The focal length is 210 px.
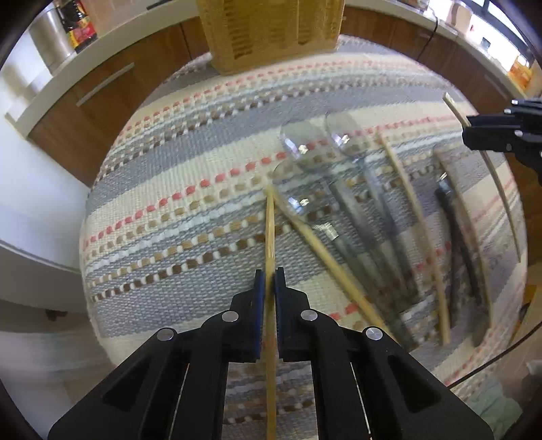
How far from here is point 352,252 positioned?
13.5 cm

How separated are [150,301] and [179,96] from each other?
8.70 inches

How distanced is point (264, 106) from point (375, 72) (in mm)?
177

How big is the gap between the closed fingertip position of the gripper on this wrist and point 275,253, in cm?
1.7

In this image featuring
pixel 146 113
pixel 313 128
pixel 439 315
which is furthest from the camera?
pixel 146 113

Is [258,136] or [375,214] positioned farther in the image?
[258,136]

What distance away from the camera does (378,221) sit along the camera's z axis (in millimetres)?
141

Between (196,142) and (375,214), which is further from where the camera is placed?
(196,142)

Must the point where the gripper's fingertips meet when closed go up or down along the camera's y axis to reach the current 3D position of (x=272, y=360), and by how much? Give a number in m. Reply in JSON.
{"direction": "down", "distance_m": 0.054}

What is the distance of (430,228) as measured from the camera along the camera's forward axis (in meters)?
0.14

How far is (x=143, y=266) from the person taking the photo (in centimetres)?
13.9

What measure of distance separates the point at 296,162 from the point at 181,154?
0.333 feet

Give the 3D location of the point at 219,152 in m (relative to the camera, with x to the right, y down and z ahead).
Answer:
(-0.044, -0.061, 0.166)

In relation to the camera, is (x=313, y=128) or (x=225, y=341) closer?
(x=225, y=341)

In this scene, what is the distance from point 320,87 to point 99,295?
306mm

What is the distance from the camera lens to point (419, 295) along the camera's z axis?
12.2 centimetres

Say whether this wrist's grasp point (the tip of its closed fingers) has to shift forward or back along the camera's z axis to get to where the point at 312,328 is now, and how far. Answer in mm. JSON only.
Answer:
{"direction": "back", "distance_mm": 60}

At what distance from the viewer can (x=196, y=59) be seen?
0.23 meters

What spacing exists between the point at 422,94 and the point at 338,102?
0.507ft

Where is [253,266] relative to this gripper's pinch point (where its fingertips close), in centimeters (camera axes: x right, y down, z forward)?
(-1.2, -0.7, 0.6)

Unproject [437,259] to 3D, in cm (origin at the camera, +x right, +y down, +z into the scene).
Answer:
(13.7, 2.8, 12.9)

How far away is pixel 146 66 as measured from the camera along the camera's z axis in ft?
0.83

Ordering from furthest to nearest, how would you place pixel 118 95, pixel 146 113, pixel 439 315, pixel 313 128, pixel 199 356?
pixel 118 95, pixel 146 113, pixel 313 128, pixel 439 315, pixel 199 356

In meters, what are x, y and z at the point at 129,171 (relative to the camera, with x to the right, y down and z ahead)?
(-0.140, -0.053, 0.167)

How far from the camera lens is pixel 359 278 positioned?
130mm

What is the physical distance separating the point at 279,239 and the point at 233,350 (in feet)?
0.28

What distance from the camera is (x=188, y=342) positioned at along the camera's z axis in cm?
6.6
